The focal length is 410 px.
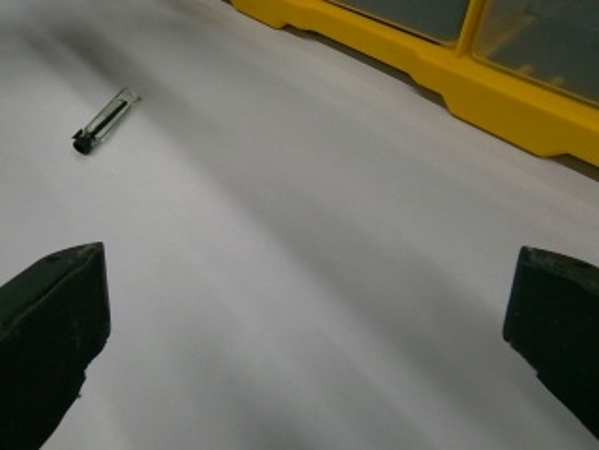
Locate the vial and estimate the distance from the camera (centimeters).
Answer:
[103,119], 22.0 centimeters

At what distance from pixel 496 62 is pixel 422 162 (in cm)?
6.1

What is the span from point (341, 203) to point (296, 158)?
3.7 centimetres

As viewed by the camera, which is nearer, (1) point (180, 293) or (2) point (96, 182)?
(1) point (180, 293)

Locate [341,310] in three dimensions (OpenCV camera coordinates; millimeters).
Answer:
(15, 32, 154)

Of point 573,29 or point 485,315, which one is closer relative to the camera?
point 485,315

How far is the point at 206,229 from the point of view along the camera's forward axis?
179mm

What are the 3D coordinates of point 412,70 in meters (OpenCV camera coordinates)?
(0.062, -0.085, 0.230)

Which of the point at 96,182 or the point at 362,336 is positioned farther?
the point at 96,182

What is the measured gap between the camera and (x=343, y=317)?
5.99 inches

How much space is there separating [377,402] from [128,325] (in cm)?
9.4

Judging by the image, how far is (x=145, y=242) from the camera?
175 mm

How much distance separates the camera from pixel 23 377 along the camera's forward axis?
0.053 m

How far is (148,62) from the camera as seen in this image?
0.890 feet

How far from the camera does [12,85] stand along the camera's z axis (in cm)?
26.1

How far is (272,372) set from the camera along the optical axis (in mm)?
140

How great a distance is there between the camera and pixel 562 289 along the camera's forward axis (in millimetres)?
79

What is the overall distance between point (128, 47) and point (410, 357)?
277 millimetres
